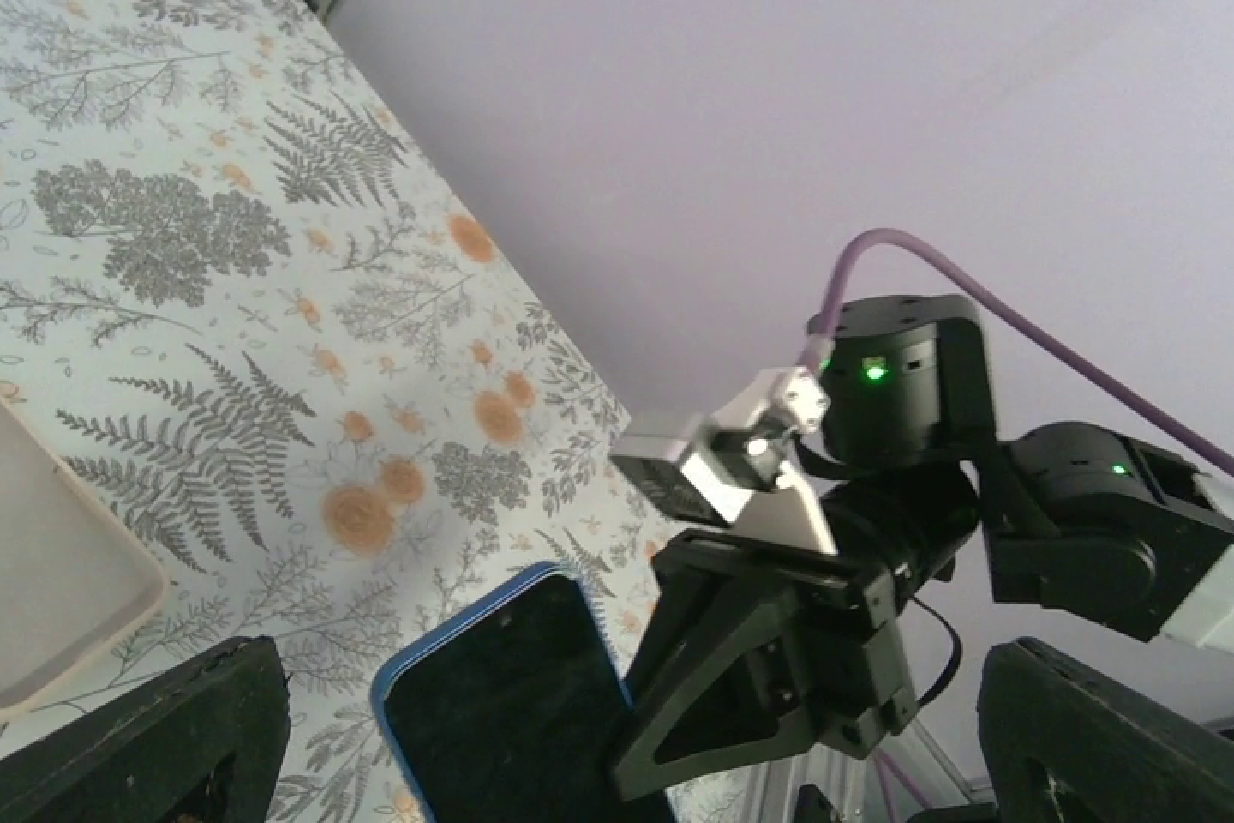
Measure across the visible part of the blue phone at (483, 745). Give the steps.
Actual size ≈ 7.1 cm
Opposite edges: (406, 779), (622, 686)
Apparent size = √((622 − 406)² + (779 − 686)²) = 235 px
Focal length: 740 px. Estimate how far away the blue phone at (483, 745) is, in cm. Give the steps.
Distance from the camera = focal length × actual size / apparent size = 740 × 7.1 / 235 = 22.4 cm
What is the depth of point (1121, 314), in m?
0.56
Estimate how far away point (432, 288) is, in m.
0.53
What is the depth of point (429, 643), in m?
0.20
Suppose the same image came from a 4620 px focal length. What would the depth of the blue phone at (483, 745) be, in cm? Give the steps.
Distance from the camera = focal length × actual size / apparent size = 4620 × 7.1 / 235 = 139.6 cm
